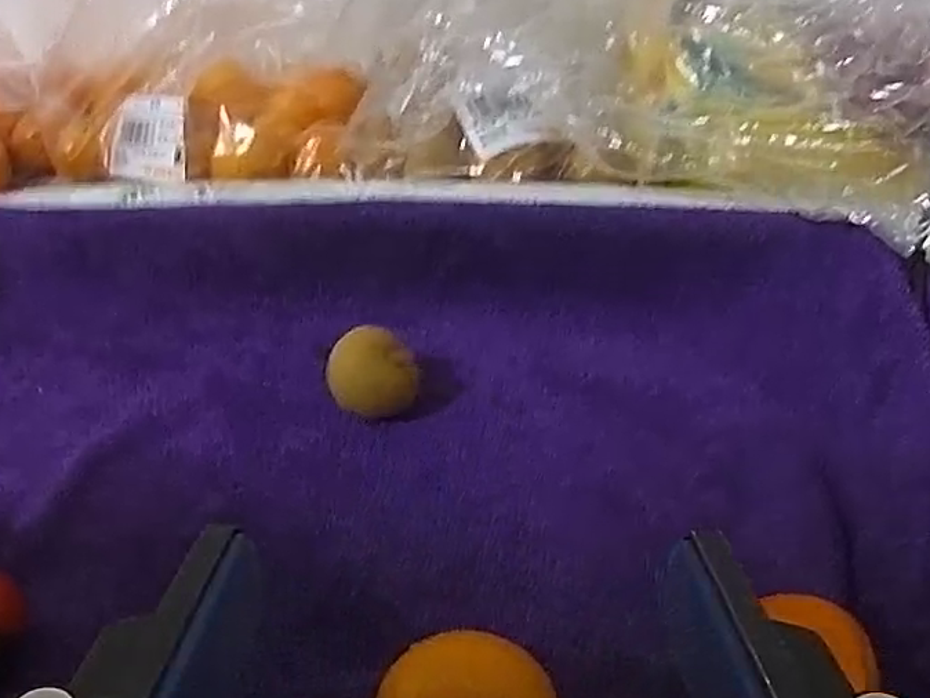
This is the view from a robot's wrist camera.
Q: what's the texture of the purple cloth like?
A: soft and fuzzy
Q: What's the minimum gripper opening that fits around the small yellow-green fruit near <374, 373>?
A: 1.1 inches
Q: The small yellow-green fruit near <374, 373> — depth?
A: 9.1 inches
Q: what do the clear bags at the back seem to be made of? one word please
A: plastic
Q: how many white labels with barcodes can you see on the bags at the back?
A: two labels
